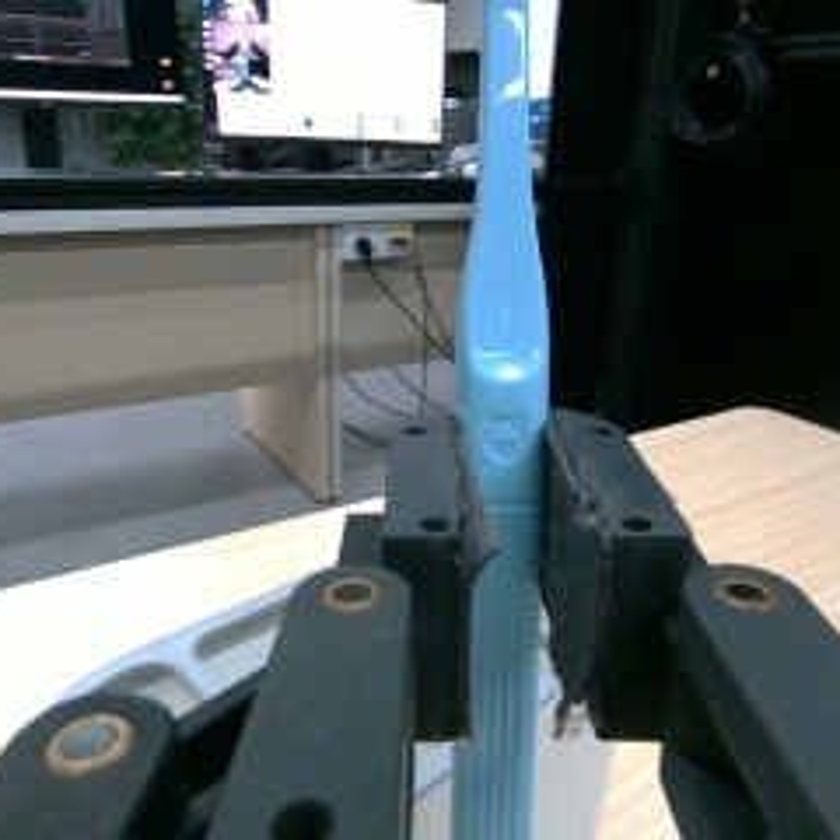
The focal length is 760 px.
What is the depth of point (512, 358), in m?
0.094
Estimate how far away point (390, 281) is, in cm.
166.8
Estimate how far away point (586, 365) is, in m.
1.551
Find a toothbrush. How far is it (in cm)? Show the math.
Pixel: (505, 306)
Endpoints: (465, 419), (545, 420)
Apparent size = √((545 − 465)² + (420 − 419)²) = 80 px
Real size ≈ 1.0 cm
Distance = focal length × real size / apparent size = 760 × 1.0 / 80 = 9.5 cm
